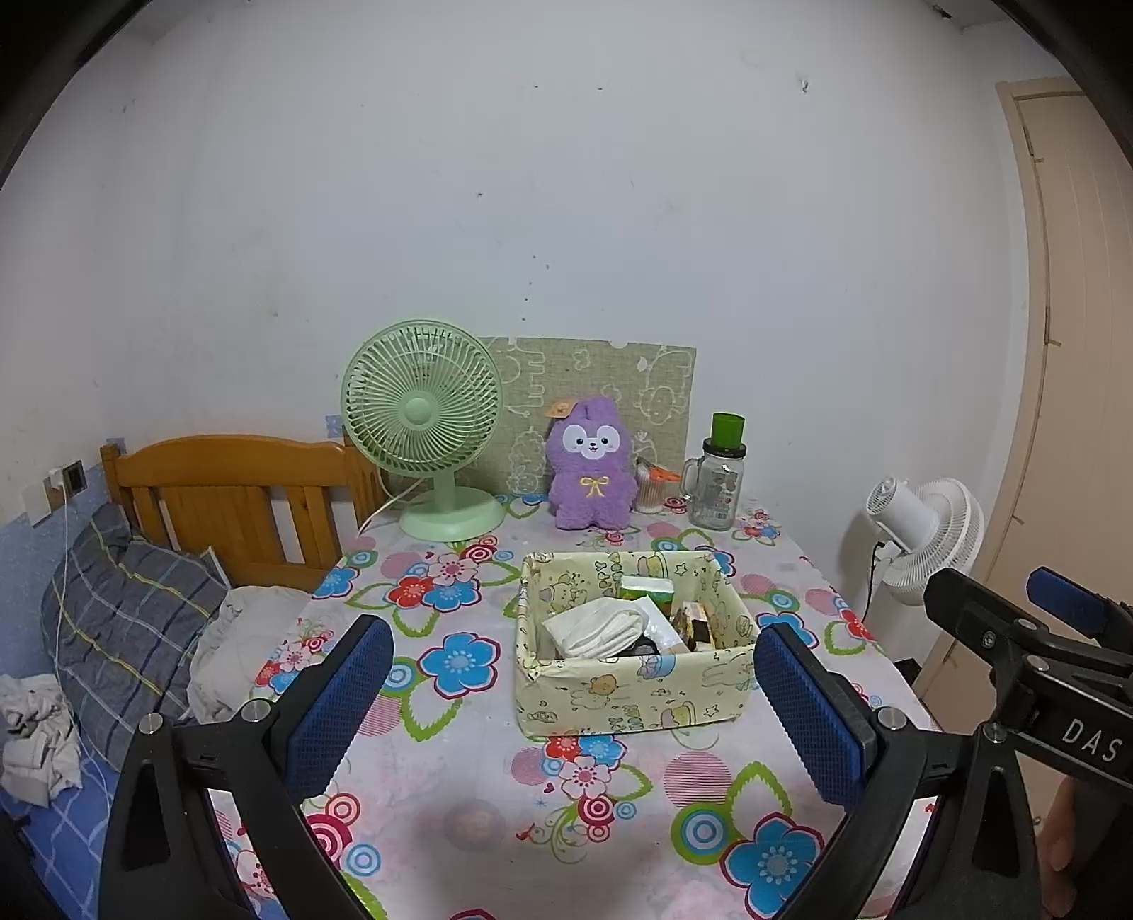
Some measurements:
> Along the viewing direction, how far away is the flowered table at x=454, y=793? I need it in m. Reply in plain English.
The estimated depth of the flowered table from the camera is 0.275 m.
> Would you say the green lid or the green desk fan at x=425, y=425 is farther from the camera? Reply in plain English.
Comparing the green desk fan at x=425, y=425 and the green lid, the more distant object is the green lid.
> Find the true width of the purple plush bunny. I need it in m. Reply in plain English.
Width-wise, the purple plush bunny comes in at 0.134 m.
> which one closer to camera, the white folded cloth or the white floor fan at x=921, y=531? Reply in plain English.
From the camera's viewpoint, the closer of the white folded cloth and the white floor fan at x=921, y=531 is the white folded cloth.
